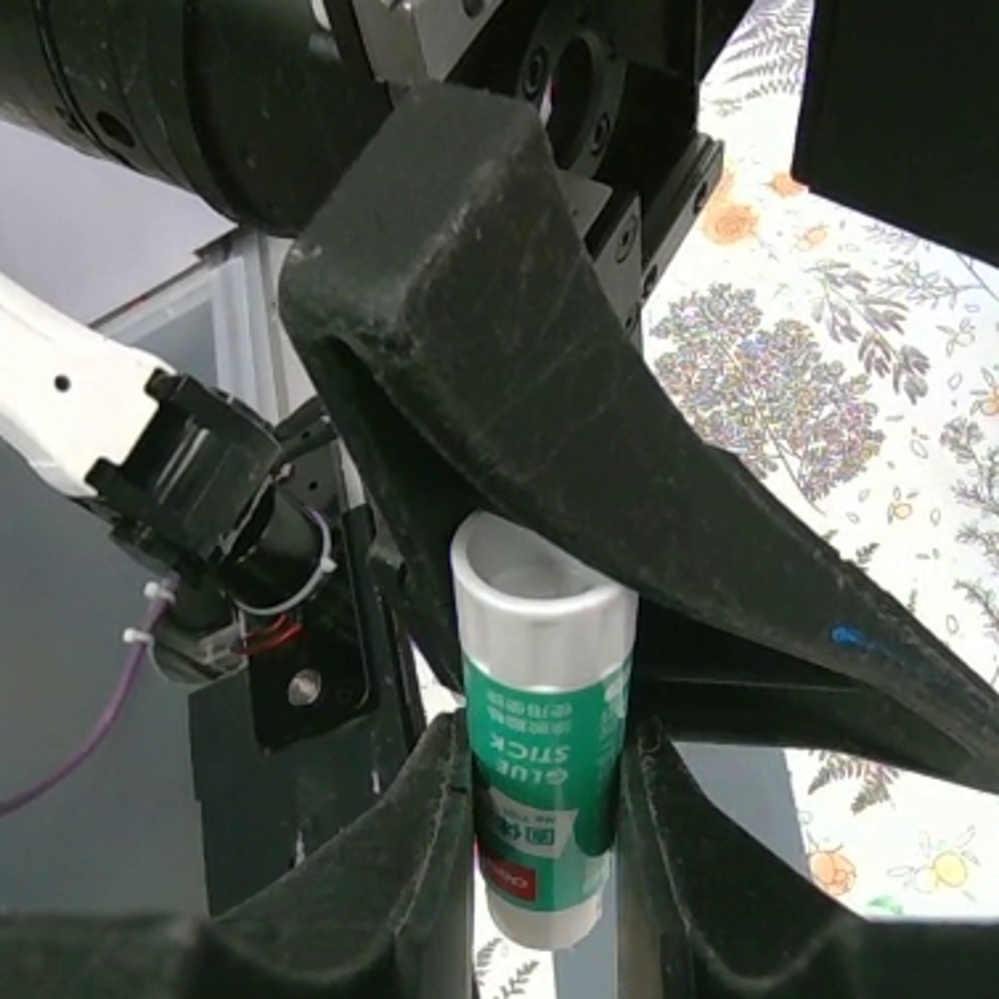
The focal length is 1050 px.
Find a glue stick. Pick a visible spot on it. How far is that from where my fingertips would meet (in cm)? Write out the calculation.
Where the fingertips would meet: at (555, 734), depth ≈ 14.9 cm
Glue stick: at (544, 621), depth ≈ 10.5 cm
Ahead = object depth - fingertip depth = 10.5 - 14.9 = -4.4 cm
Right of the fingertips ≈ -0.1 cm
Down from the fingertips ≈ -1.7 cm
Total distance = √(ahead² + right² + down²) = √((-4.4)² + (-0.1)² + (-1.7)²) = 4.7 cm
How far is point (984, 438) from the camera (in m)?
0.457
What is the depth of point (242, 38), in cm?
12.4
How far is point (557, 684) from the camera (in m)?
0.112
